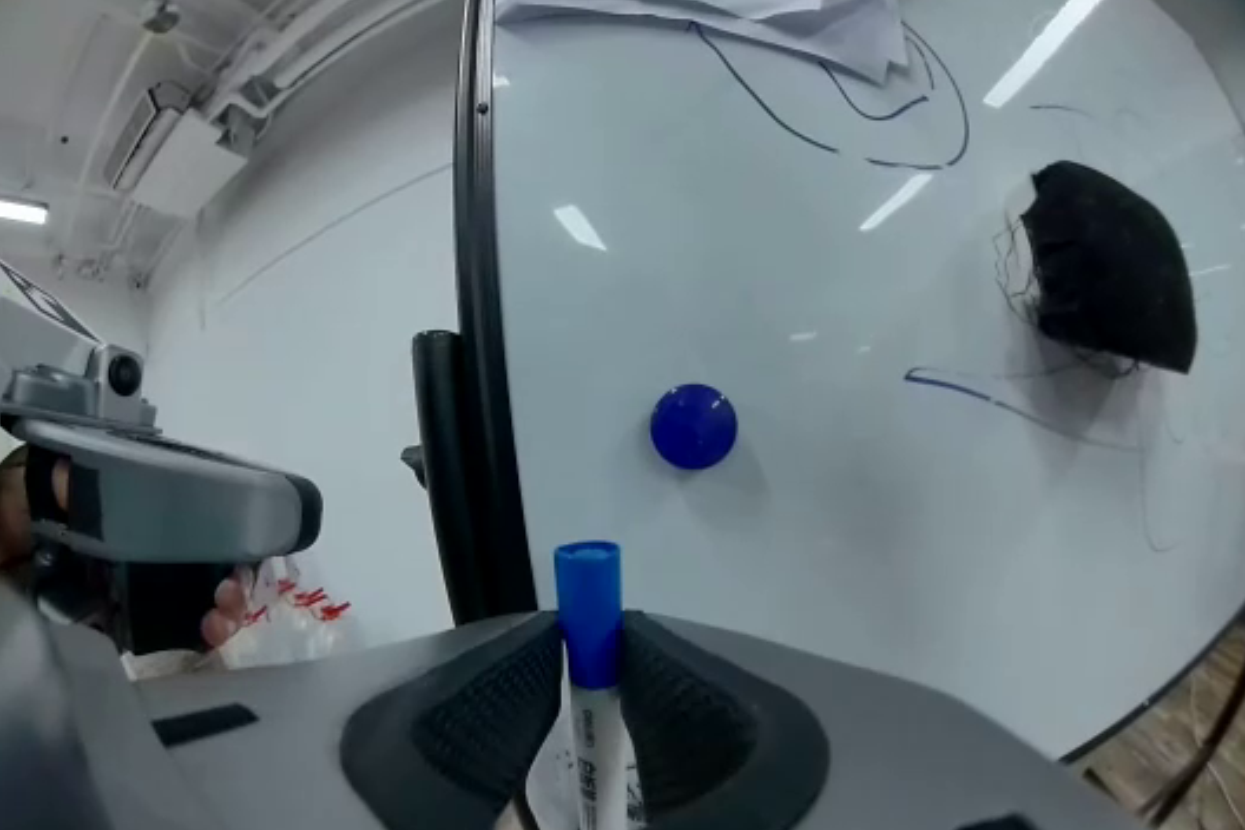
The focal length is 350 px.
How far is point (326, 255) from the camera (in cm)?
134.0
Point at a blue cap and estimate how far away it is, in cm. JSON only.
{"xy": [588, 600], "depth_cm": 9.8}
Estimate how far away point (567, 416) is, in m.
0.14
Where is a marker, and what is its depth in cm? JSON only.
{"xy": [588, 746], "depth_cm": 9.3}
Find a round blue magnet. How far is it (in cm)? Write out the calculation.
Location: (694, 430)
Edge pixels: (649, 427), (736, 427)
Size in pixels = 736 - 649 = 87 px
Actual size ~ 3.0 cm
Distance from the camera = focal length * actual size / size in pixels = 350 * 3.0 / 87 = 12.1 cm
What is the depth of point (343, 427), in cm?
131.6
